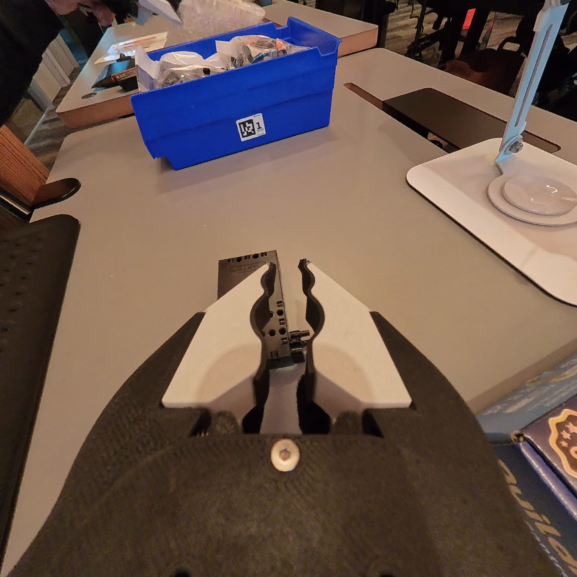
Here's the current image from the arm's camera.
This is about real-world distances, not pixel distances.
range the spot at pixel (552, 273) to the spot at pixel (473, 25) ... 244.8 cm.
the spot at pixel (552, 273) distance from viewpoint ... 20.6 cm.
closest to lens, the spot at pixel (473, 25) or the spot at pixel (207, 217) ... The spot at pixel (207, 217).
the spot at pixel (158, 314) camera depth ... 23.7 cm.
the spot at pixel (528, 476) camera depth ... 10.4 cm.
